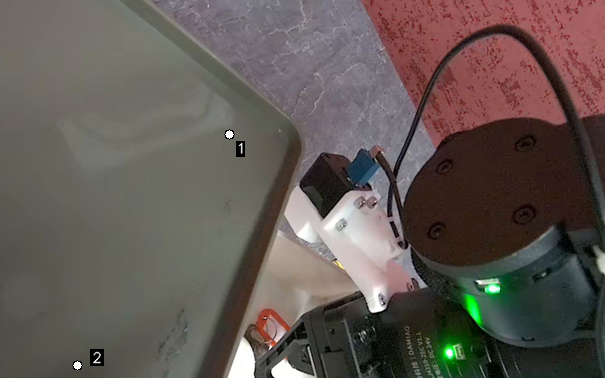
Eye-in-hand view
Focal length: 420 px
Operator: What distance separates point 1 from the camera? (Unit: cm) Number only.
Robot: 18.0
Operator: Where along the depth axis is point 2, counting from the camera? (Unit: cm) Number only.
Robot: 11.8
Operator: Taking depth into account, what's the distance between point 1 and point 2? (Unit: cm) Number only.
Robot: 10.1
